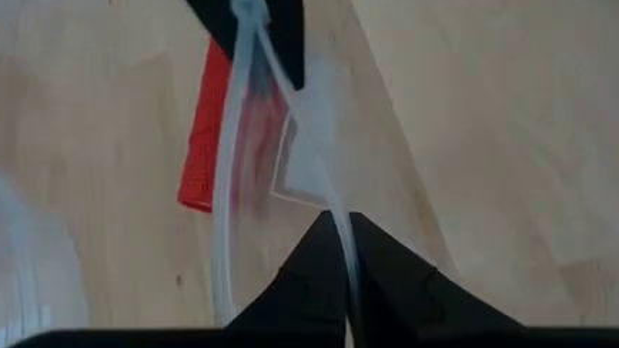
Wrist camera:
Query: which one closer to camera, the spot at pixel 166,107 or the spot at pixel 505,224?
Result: Pretty sure it's the spot at pixel 505,224.
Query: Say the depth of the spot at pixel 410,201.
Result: That's 24.1 centimetres.
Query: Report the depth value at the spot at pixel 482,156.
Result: Roughly 23.8 centimetres.
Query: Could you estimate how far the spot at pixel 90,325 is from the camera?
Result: Around 26.8 centimetres.
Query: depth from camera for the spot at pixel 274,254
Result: Approximately 25.1 centimetres.
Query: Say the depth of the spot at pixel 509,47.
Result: Roughly 25.2 centimetres.
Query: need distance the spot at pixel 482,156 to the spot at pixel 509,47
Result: Best guess: 6.5 centimetres.
